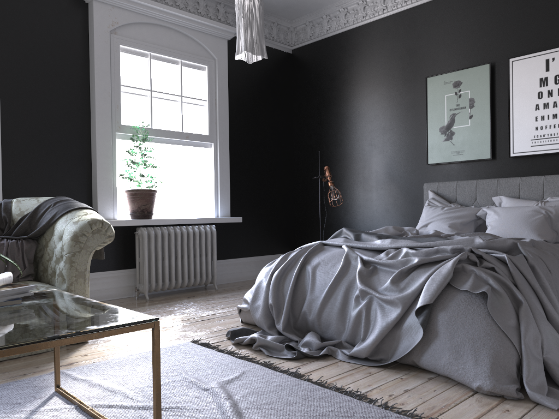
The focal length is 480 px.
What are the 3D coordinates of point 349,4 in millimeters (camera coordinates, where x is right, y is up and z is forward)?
(962, 2974, 6689)

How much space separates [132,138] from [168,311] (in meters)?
1.98

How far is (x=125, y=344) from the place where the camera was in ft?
11.8

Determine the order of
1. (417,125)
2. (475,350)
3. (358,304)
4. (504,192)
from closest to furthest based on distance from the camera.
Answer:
1. (475,350)
2. (358,304)
3. (504,192)
4. (417,125)

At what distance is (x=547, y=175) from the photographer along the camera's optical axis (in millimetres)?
4891

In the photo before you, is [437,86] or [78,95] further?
[437,86]

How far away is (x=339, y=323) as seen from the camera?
3.35 meters

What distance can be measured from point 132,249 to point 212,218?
105 cm

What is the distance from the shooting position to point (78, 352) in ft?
11.2

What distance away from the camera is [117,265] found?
5605 mm

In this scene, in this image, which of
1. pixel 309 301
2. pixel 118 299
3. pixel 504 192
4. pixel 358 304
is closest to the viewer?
pixel 358 304

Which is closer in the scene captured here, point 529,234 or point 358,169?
point 529,234

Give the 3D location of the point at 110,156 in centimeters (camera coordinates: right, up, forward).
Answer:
(-189, 70, 540)

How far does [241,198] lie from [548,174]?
3.83m

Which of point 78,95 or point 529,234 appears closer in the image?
point 529,234

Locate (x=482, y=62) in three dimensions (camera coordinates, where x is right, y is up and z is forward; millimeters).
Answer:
(2294, 1774, 5475)

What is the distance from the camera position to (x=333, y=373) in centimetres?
289

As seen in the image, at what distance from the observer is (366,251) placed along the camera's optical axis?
3.73m

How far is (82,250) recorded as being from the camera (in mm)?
3645

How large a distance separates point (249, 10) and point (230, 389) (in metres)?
2.11

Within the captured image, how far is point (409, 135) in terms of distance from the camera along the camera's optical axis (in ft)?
20.2

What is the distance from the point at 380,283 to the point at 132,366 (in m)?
1.69

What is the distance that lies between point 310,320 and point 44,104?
11.9 ft
